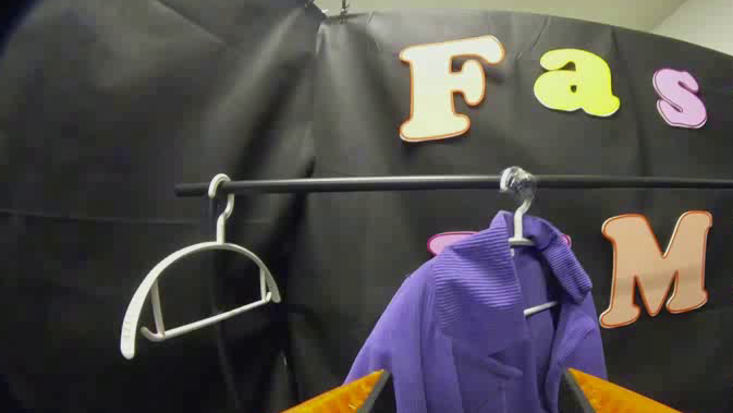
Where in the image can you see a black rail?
(392, 184)
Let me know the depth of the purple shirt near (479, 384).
26.1 cm.
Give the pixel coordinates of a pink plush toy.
Not in frame.
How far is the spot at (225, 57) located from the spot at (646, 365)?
115.4 cm.
